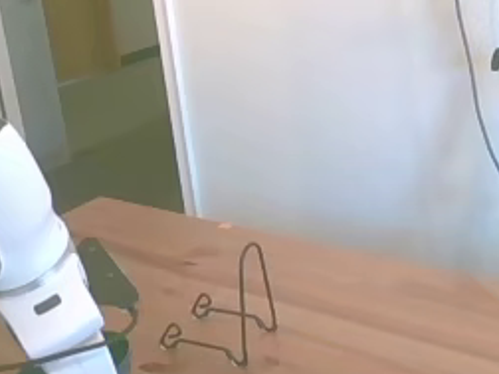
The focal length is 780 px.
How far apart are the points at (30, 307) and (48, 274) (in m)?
0.03
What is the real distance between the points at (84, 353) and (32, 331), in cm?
4.4
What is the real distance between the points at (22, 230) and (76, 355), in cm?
10.8
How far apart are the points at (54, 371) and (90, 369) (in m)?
0.03
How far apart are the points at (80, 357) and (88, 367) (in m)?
0.01
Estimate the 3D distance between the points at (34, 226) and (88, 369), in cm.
12.0
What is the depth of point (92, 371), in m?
0.61
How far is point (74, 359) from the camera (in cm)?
60.6
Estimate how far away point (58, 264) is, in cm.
62.6
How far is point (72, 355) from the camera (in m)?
0.61
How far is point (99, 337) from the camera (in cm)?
61.6
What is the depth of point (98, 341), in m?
0.61
